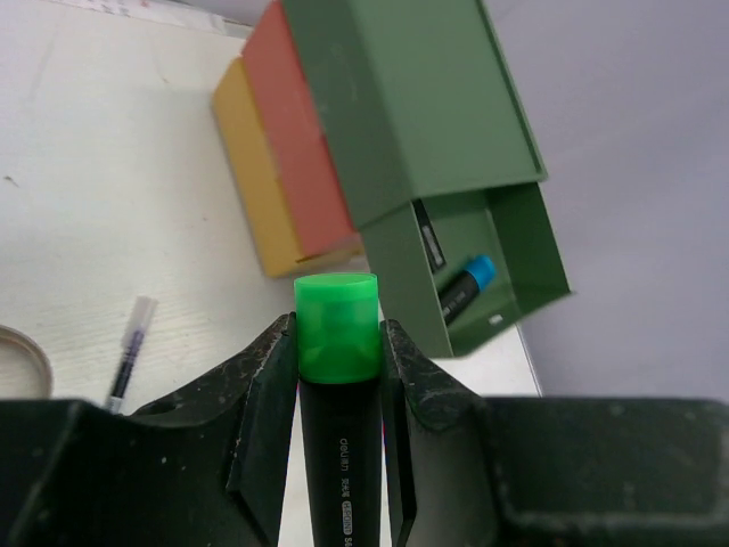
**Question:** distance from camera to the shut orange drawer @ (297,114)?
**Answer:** About 356 mm

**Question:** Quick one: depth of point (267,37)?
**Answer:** About 366 mm

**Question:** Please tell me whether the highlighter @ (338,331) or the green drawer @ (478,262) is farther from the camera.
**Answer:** The green drawer

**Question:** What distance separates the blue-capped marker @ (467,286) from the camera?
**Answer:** About 385 mm

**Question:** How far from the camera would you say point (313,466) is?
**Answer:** About 145 mm

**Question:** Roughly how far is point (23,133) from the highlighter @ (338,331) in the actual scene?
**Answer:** About 368 mm

